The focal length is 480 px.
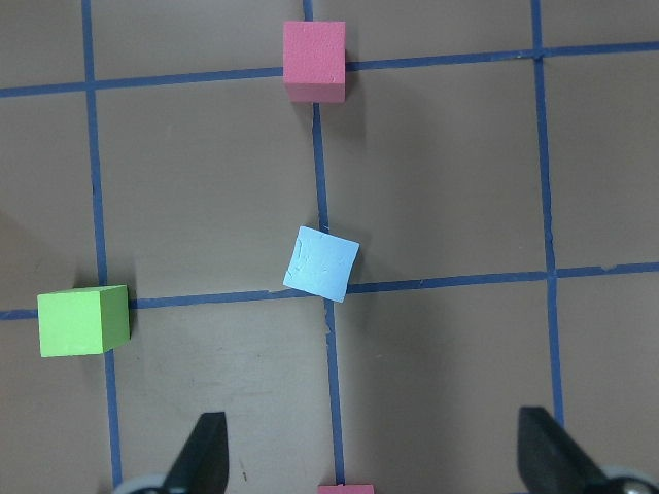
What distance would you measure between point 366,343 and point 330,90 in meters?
0.267

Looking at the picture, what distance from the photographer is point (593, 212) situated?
0.513 meters

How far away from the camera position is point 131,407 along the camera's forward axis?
1.694ft

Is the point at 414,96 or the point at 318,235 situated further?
the point at 414,96

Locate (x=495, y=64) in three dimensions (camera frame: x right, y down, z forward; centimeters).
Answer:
(17.6, -19.9, 51.4)

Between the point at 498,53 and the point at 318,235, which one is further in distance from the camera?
the point at 498,53

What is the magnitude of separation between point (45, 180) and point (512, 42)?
526 millimetres

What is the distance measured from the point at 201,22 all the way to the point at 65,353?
1.210 ft

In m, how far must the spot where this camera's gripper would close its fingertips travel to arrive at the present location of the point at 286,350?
0.364

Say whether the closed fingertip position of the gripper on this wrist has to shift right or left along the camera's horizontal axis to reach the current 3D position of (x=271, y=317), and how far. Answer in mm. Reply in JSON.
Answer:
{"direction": "left", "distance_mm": 78}

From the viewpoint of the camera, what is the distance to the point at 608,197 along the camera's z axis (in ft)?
1.683

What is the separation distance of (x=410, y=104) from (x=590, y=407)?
1.244 ft

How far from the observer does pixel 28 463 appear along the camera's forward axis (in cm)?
51.7

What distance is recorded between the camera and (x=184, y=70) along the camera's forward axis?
20.34 inches

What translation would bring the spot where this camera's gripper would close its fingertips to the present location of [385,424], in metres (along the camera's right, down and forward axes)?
(0.045, 0.132, 0.354)

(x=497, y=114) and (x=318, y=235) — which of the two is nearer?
(x=318, y=235)

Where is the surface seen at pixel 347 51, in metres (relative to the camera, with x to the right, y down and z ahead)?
(0.016, -0.213, 0.516)

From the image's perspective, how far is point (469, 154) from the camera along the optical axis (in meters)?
0.515

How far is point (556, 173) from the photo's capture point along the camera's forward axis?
1.685ft

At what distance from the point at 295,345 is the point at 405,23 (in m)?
0.368

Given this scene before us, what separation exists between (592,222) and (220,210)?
1.314ft

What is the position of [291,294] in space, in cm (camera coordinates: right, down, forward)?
(-4.4, 5.0, 51.6)

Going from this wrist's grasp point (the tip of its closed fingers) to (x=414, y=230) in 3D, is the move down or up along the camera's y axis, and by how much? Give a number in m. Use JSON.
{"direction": "up", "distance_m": 0.078}

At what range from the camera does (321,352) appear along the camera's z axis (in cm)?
51.5

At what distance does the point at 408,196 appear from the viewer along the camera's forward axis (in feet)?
1.691
